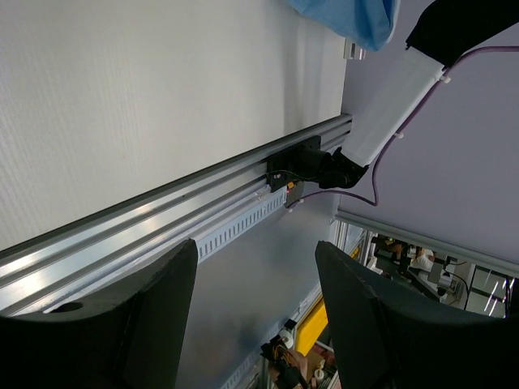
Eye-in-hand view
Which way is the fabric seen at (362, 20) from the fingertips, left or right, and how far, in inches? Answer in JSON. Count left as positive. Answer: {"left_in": -5.4}
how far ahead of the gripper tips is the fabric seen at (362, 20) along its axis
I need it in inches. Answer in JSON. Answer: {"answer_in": 14.8}
